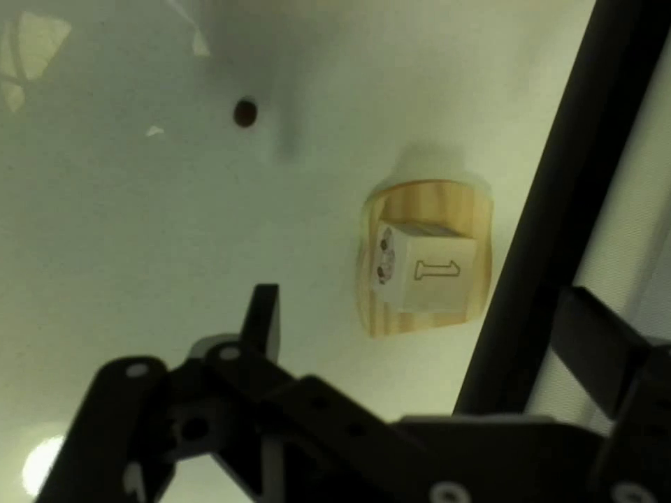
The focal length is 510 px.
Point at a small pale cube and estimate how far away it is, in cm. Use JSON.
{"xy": [423, 259], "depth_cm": 19.6}
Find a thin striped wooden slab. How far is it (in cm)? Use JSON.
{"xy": [448, 203], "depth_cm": 22.8}
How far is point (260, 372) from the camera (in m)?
0.11
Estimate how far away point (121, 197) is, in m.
0.20
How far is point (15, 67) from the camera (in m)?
0.17
